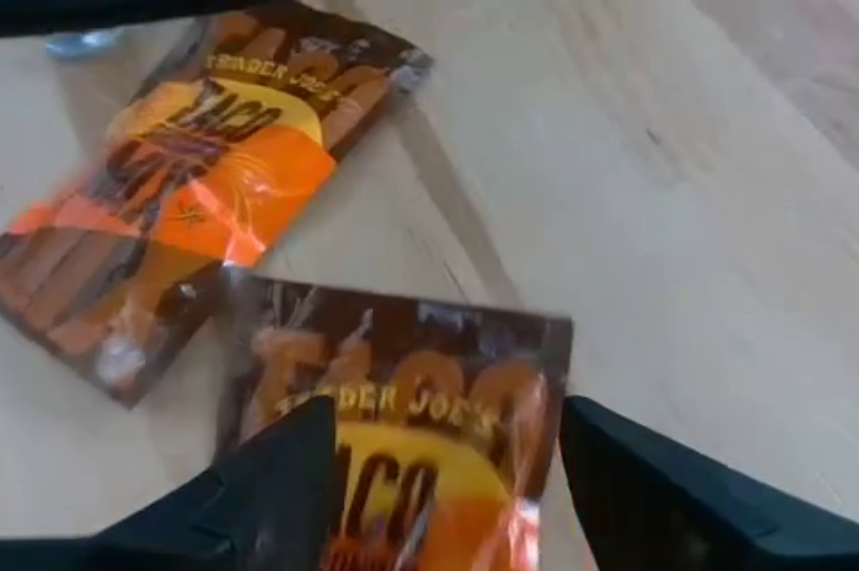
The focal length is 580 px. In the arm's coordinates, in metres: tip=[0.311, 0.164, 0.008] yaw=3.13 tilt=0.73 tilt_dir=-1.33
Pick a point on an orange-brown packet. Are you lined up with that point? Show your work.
Orange-brown packet: at (274, 82)
Going straight down, the gripper lands at: (460, 428)
Gap right in the image ≈ -0.049 m
Gap up in the image ≈ 0.099 m
Image right, in the arm's axes = (cos(yaw), sin(yaw)) = (cos(3.13), sin(3.13)) = (-1.000, 0.012)
Image up, in the arm's axes = (-sin(yaw), cos(yaw)) = (-0.012, -1.000)
Move = gap right · image right + gap up · image up = -0.049 · (-1.000, 0.012) + 0.099 · (-0.012, -1.000) = (0.048, -0.100) m
Target = tip + move = (0.311, 0.164) + (0.048, -0.100) = (0.359, 0.064) m
Distance to move = √(0.048² + (-0.100)²) = 0.111 m
Lined up (within 0.02 m)? 0.111 ≥ 0.02, so no
